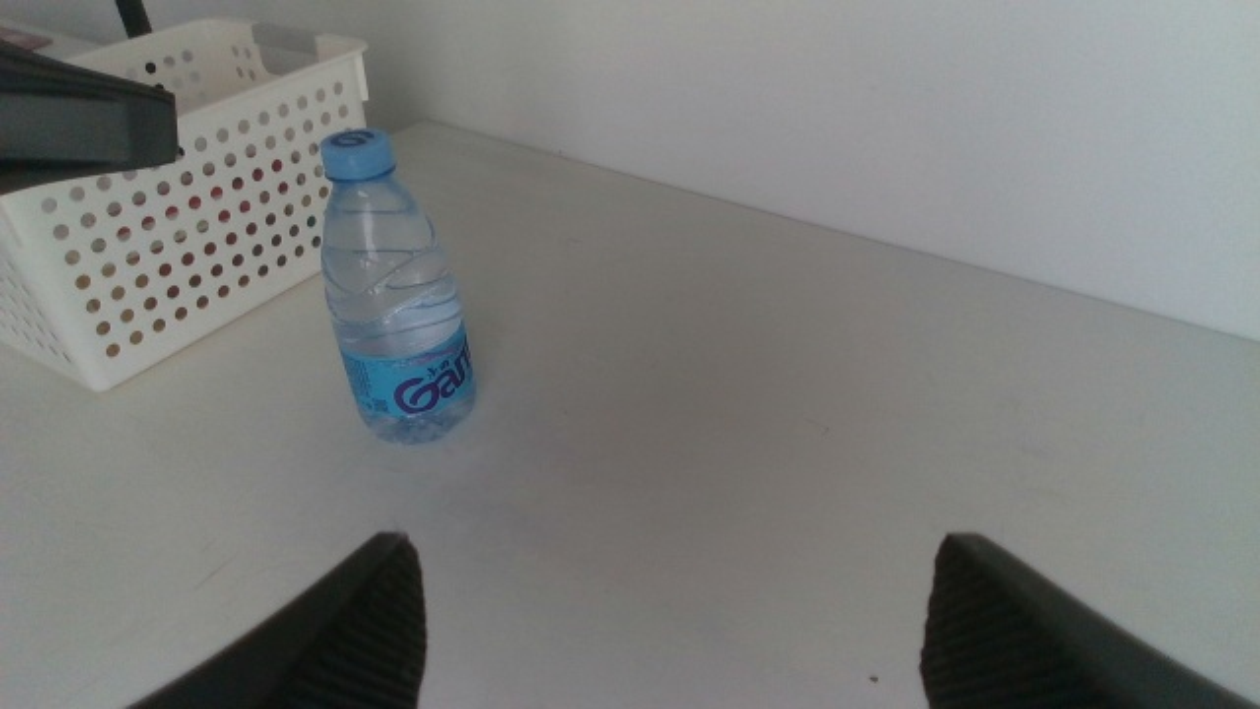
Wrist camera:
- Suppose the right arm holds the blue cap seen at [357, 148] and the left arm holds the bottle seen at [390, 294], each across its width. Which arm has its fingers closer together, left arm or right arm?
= right arm
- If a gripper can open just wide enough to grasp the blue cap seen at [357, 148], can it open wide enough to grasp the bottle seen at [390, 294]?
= no
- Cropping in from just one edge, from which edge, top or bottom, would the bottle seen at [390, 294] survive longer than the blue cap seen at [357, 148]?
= top
